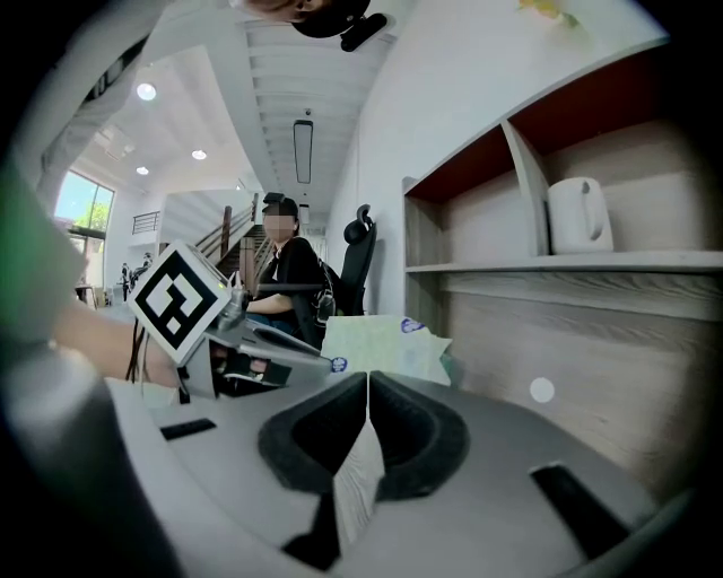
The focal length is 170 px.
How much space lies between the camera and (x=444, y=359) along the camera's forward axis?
0.426m

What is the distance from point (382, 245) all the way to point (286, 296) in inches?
22.27

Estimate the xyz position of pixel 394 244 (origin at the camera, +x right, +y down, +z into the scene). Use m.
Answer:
(0.131, -0.208, 0.788)

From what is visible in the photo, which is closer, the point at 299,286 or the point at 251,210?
the point at 299,286

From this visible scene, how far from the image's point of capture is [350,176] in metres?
1.707

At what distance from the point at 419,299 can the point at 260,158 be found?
284.9 centimetres

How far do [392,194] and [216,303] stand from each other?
0.876 meters

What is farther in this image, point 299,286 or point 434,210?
point 299,286

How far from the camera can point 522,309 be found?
0.259m

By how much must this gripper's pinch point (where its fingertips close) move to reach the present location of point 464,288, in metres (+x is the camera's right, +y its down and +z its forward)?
(0.252, -0.053, 0.288)

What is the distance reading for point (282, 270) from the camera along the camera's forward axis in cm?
73.7

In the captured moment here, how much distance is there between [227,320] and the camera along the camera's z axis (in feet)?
0.376

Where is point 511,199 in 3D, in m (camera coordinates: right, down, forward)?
(0.297, -0.184, 0.267)

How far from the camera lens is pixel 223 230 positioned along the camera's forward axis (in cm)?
335.5

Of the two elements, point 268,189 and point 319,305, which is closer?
point 319,305

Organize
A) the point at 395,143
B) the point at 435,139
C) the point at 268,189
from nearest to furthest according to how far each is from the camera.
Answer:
1. the point at 435,139
2. the point at 395,143
3. the point at 268,189

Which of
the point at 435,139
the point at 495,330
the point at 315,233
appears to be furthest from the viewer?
the point at 315,233

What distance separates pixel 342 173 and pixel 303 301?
7.844ft

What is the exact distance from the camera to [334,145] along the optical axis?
189.1 centimetres

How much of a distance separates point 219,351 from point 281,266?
0.710 m

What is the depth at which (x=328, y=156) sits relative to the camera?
2113mm

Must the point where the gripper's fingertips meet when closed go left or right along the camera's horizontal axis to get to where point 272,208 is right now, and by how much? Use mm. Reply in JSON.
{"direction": "left", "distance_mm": 472}

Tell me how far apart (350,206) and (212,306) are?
181.3 centimetres

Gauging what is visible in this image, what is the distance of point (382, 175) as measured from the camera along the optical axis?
905 mm

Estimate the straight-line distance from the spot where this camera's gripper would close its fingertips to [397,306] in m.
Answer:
0.690

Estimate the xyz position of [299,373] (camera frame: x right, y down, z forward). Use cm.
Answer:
(-6.3, 8.0, 14.6)

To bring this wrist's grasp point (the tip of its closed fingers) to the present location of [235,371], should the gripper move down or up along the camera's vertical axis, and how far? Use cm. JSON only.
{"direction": "down", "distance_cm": 1.9}
